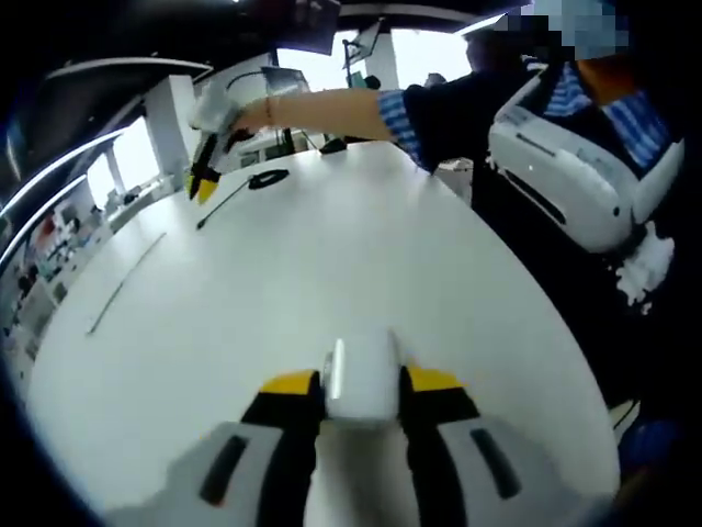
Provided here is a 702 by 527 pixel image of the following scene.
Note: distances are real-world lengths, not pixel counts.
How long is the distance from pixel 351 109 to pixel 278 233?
0.732ft

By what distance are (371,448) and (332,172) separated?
1.537 feet

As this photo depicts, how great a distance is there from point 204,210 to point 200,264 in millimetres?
259

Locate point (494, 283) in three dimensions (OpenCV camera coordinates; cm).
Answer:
(11.3, 1.7, 16.3)

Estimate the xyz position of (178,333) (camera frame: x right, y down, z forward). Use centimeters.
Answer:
(-16.8, 6.7, 16.4)

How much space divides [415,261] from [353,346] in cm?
10.7

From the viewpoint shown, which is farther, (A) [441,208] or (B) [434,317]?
(A) [441,208]

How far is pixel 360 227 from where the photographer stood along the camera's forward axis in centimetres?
25.9

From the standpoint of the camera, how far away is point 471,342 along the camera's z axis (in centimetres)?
12.9

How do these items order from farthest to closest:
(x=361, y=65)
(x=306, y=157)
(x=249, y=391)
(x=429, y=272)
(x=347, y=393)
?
(x=361, y=65) → (x=306, y=157) → (x=429, y=272) → (x=249, y=391) → (x=347, y=393)

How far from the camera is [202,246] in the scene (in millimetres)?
294

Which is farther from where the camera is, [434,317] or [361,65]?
[361,65]

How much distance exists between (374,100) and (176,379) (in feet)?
1.385

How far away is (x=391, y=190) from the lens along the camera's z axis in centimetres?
33.6

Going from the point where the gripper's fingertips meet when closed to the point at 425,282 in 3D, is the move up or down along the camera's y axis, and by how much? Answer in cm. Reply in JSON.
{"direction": "up", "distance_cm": 3.4}

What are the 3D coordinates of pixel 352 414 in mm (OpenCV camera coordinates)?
(-1, 69, 89)

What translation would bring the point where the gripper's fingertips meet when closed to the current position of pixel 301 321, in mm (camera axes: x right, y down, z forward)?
(-37, -7, 40)

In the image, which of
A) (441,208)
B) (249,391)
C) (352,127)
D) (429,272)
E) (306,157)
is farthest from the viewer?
(306,157)

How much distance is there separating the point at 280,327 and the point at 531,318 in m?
0.189

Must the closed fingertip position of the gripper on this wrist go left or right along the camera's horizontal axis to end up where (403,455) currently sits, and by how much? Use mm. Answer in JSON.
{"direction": "right", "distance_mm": 27}

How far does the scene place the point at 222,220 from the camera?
0.360 meters

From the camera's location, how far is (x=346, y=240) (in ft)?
0.790

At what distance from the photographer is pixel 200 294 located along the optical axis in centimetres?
20.5

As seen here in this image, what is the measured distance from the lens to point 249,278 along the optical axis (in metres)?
0.215

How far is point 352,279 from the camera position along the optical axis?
0.193 meters

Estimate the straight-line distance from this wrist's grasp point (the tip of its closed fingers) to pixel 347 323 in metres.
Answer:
0.035
